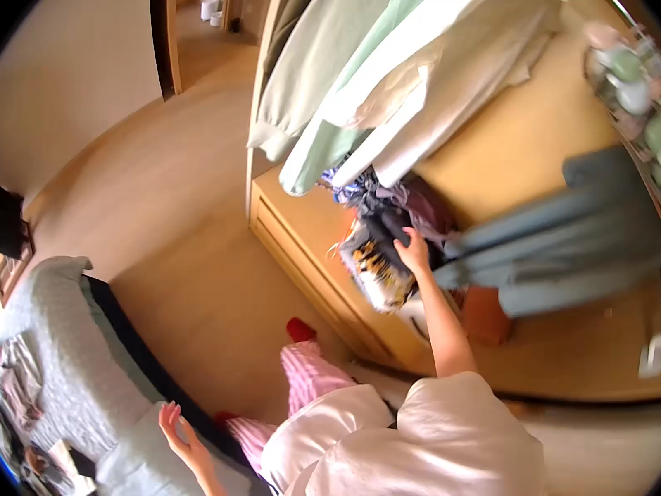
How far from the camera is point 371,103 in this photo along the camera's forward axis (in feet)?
1.050

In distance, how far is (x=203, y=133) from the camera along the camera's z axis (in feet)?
4.226

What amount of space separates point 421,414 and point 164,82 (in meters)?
2.048

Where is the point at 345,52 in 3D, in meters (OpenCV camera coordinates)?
(0.022, -0.311, 0.319)

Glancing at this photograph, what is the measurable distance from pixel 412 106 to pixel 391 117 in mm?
58

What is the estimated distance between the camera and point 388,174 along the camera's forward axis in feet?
2.300

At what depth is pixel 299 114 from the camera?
46.1 centimetres

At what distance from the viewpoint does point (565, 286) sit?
0.311m

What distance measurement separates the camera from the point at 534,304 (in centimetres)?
33.9

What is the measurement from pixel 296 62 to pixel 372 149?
0.232 meters

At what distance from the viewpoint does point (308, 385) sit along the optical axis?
0.576 metres

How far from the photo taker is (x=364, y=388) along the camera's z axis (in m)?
0.500

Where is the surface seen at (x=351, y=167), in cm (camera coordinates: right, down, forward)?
(4.9, -18.9, 57.8)

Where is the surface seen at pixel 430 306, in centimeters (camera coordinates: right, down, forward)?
(19.4, 11.2, 45.8)

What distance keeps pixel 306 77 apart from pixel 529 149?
57.7 cm

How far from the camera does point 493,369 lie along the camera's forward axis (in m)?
0.508
